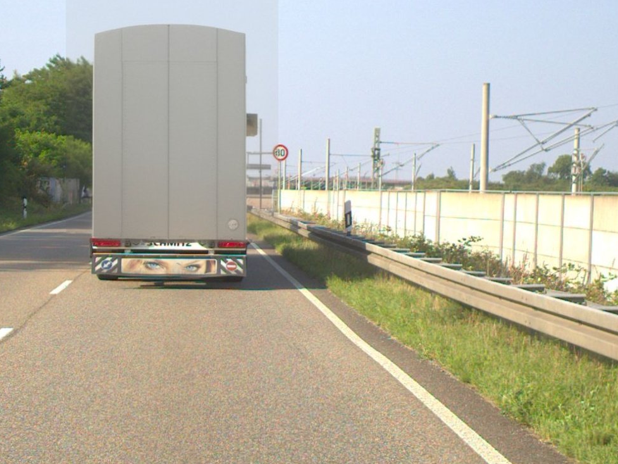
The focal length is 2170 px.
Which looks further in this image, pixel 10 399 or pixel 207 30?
pixel 207 30

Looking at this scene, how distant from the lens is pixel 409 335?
2336 centimetres

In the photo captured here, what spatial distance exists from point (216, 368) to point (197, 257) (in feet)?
64.1

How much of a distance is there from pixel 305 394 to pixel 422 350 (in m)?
5.01

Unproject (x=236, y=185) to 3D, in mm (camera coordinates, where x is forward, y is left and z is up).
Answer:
(31805, 1069, 672)

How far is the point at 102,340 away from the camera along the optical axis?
2198cm

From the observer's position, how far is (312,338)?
2305cm

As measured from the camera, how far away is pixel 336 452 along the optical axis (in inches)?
508

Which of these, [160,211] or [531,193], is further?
[531,193]

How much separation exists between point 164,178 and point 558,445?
19130 millimetres

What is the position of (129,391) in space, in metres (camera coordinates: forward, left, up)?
(16.55, 1.37, -1.21)

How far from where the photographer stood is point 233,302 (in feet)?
95.9

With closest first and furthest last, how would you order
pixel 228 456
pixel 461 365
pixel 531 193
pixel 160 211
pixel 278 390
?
pixel 228 456
pixel 278 390
pixel 461 365
pixel 160 211
pixel 531 193

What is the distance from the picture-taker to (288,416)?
14.7 metres

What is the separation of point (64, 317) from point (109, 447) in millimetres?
12772

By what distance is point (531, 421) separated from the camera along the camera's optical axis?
1396cm

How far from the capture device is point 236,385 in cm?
1700

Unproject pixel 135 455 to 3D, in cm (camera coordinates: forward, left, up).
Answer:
(1254, 101, -129)

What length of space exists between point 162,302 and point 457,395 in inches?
509

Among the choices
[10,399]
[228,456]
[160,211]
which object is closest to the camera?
[228,456]

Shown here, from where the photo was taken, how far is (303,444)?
43.5 ft

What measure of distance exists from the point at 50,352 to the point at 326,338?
397 cm
